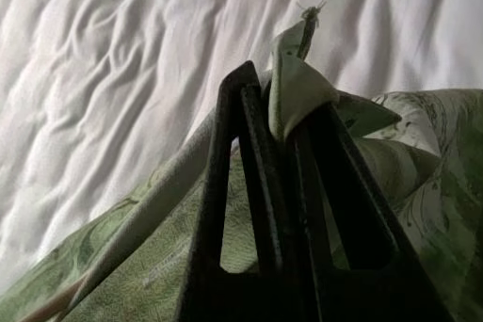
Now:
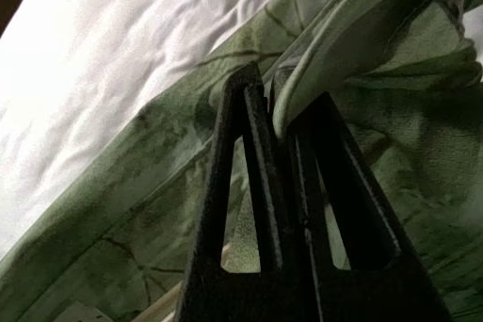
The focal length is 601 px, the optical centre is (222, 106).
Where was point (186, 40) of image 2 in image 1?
[64, 96]
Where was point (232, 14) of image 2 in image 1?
[104, 62]
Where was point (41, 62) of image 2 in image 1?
out of view
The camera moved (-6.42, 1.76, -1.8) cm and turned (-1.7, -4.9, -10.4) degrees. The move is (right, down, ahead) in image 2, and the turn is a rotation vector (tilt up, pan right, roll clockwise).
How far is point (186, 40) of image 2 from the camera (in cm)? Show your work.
Match in image 1: (64, 96)
Lens distortion: small
Without the rotation = (64, 96) rotated by (1.7, 4.9, 10.4) degrees = (123, 55)
Parallax in x = 123 - 186 = -63 px
Pixels from centre = 123 - 222 = -99 px
Depth = (focal length * move right - pixels from centre * move ahead) / parallax = (601 * (-6.42) - (-99) * (-1.8)) / (-63) = (-3858.42 - 178.2) / (-63) = -4036.62 / (-63) = 64.1 cm
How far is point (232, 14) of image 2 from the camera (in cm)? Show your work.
Match in image 1: (104, 62)
Lens distortion: small
Without the rotation = (104, 62) rotated by (1.7, 4.9, 10.4) degrees = (167, 29)
Parallax in x = 167 - 232 = -65 px
Pixels from centre = 167 - 222 = -55 px
Depth = (focal length * move right - pixels from centre * move ahead) / parallax = (601 * (-6.42) - (-55) * (-1.8)) / (-65) = (-3858.42 - 99) / (-65) = -3957.42 / (-65) = 60.9 cm
